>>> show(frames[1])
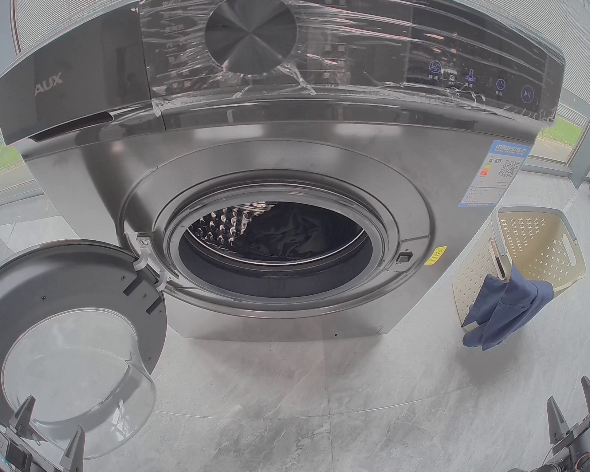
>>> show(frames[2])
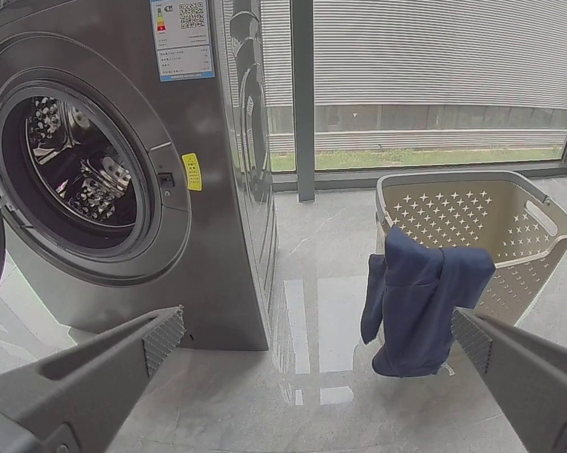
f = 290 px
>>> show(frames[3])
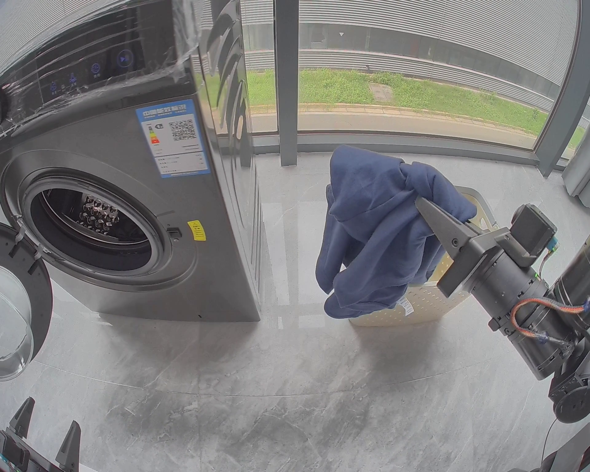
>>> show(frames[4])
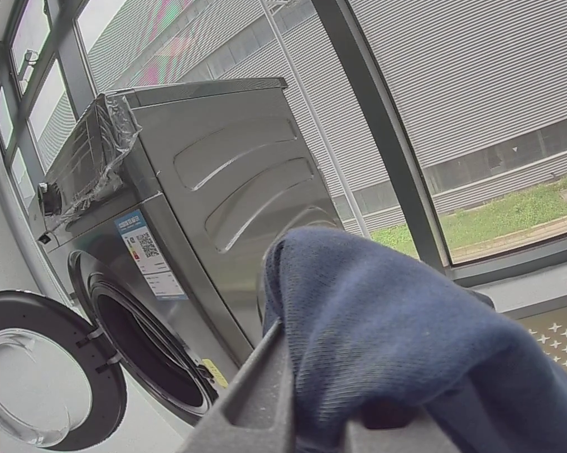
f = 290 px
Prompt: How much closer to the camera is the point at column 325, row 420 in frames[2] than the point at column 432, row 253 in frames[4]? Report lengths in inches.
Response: 11.2 in.

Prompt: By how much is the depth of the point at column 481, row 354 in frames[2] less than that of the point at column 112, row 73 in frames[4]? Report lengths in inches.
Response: 49.2 in.

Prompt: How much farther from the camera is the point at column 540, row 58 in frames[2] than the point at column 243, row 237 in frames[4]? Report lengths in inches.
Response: 18.3 in.

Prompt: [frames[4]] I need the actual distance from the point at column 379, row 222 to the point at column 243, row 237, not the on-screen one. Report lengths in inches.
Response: 29.1 in.

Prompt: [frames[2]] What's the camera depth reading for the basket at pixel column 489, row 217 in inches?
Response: 24.6 in.

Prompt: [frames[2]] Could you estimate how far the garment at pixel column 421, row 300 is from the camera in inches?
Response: 15.8 in.

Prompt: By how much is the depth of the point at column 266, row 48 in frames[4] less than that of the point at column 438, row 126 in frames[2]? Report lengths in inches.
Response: 8.5 in.

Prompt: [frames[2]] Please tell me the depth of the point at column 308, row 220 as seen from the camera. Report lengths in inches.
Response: 41.4 in.

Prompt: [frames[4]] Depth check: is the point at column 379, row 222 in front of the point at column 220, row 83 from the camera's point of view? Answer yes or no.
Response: No.

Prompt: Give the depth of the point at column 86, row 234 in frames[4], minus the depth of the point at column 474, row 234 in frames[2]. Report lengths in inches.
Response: -10.9 in.

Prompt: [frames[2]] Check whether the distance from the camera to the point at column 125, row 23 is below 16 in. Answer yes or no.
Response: Yes.

